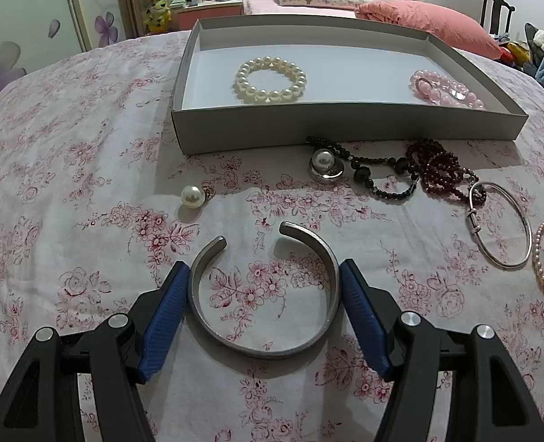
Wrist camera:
Give me the range from the camera to the spot at (x=109, y=195).
Answer: 148 mm
Give me the range from the camera to the spot at (x=409, y=274).
Answer: 126 mm
Is the pink quilt @ (x=422, y=22) farther from the camera than the shallow grey cardboard tray @ (x=346, y=122)?
Answer: yep
What's the depth of the loose pearl earring @ (x=192, y=196) in this frame?
Answer: 140 mm
how far the round desk @ (x=43, y=182) from the spot at (x=478, y=71)
Answer: 449 mm
